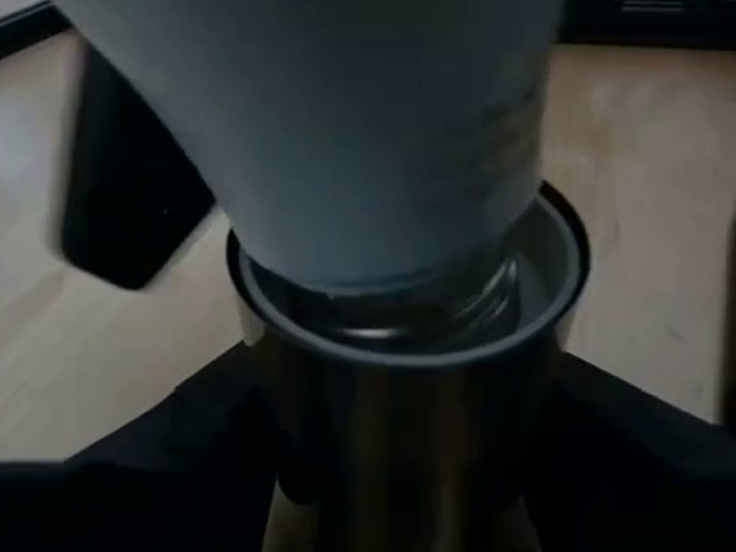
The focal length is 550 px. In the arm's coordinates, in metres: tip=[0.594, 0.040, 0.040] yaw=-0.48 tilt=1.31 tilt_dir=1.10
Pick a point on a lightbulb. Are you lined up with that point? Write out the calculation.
Lightbulb: pixel (352, 95)
Spot straight below the gripper: (386, 454)
Offset right in the picture ~ -0.006 m
Offset up in the picture ~ -0.036 m (as if seen from straight overhead; perspective puts the point's pixel above the landing spot)
Picture right, in the arm's axes = (cos(yaw), sin(yaw)) = (cos(-0.48), sin(-0.48)) = (0.887, -0.462)
Picture up, in the arm's axes = (-sin(yaw), cos(yaw)) = (0.462, 0.887)
Move = offset right * picture right + offset up * picture up = -0.006 * (0.887, -0.462) + (-0.036) * (0.462, 0.887) = (-0.022, -0.029) m
Goal = tip + move = (0.594, 0.040) + (-0.022, -0.029) = (0.572, 0.011) m
Length of the move = sqrt((-0.022)**2 + (-0.029)**2) = 0.036 m
Lined up (within 0.02 m)? 0.036 >= 0.02, so no
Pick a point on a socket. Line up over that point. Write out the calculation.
Socket: pixel (408, 309)
Spot straight below the gripper: (386, 454)
Offset right in the picture ~ 0.000 m
Offset up in the picture ~ -0.033 m (as if seen from straight overhead; perspective puts the point's pixel above the landing spot)
Picture right, in the arm's axes = (cos(yaw), sin(yaw)) = (cos(-0.48), sin(-0.48)) = (0.887, -0.462)
Picture up, in the arm's axes = (-sin(yaw), cos(yaw)) = (0.462, 0.887)
Move = offset right * picture right + offset up * picture up = 0.000 * (0.887, -0.462) + (-0.033) * (0.462, 0.887) = (-0.015, -0.029) m
Goal = tip + move = (0.594, 0.040) + (-0.015, -0.029) = (0.579, 0.011) m
Length of the move = sqrt((-0.015)**2 + (-0.029)**2) = 0.033 m
Lined up before moving (within 0.02 m)? 0.033 >= 0.02, so no
